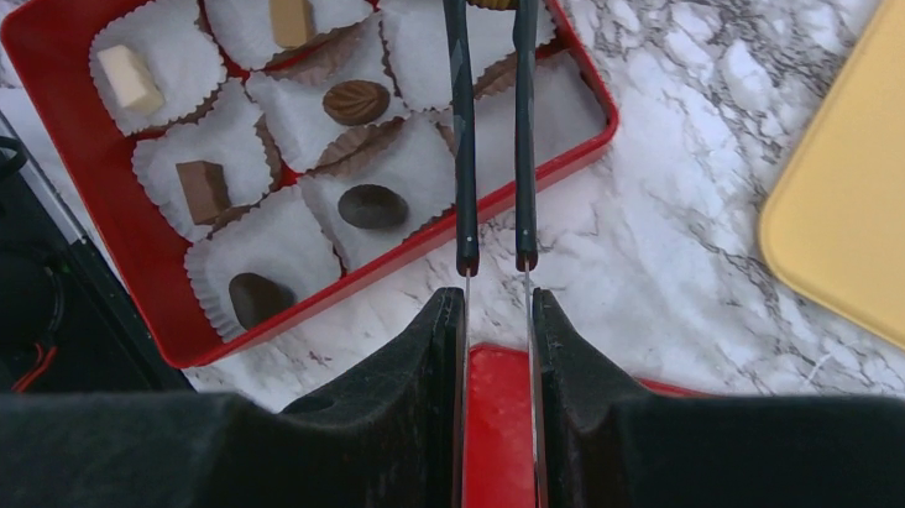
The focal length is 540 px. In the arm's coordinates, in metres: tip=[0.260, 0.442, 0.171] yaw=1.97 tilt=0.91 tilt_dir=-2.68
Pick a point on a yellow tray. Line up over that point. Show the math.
Yellow tray: at (895, 262)
Going straight down, the gripper lands at: (531, 275)
Offset right in the picture ≈ 0.194 m
Offset up in the picture ≈ 0.006 m
Picture right, in the arm's axes = (cos(yaw), sin(yaw)) = (cos(1.97), sin(1.97)) = (-0.389, 0.921)
Picture up, in the arm's axes = (-sin(yaw), cos(yaw)) = (-0.921, -0.389)
Move = offset right × picture right + offset up × picture up = 0.194 × (-0.389, 0.921) + 0.006 × (-0.921, -0.389) = (-0.081, 0.176) m
Goal = tip + move = (0.260, 0.442) + (-0.081, 0.176) = (0.179, 0.618) m
Distance to move = √((-0.081)² + 0.176²) = 0.194 m
Lined up before the move (within 0.02 m)? 0.194 ≥ 0.02, so no
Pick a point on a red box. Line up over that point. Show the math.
Red box: at (51, 27)
Going straight down, the gripper lands at: (531, 275)
Offset right in the picture ≈ -0.247 m
Offset up in the picture ≈ 0.131 m
Picture right, in the arm's axes = (cos(yaw), sin(yaw)) = (cos(1.97), sin(1.97)) = (-0.389, 0.921)
Picture up, in the arm's axes = (-sin(yaw), cos(yaw)) = (-0.921, -0.389)
Move = offset right × picture right + offset up × picture up = -0.247 × (-0.389, 0.921) + 0.131 × (-0.921, -0.389) = (-0.025, -0.278) m
Goal = tip + move = (0.260, 0.442) + (-0.025, -0.278) = (0.235, 0.164) m
Distance to move = √((-0.025)² + (-0.278)²) = 0.279 m
Lined up before the move (within 0.02 m)? 0.279 ≥ 0.02, so no
